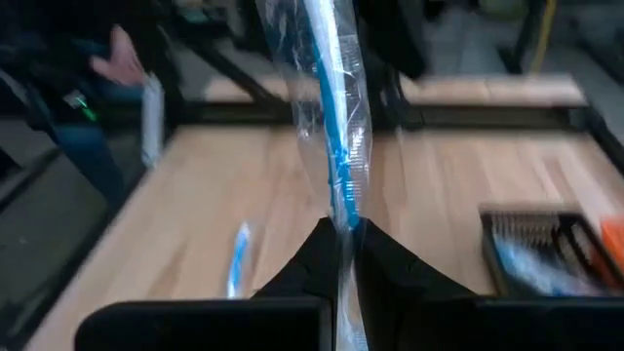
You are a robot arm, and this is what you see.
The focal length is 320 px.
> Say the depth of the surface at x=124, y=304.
Maybe 35 millimeters.
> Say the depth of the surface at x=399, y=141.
Maybe 541 millimeters.
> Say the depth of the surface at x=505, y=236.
Maybe 370 millimeters.
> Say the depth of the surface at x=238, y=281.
Maybe 377 millimeters.
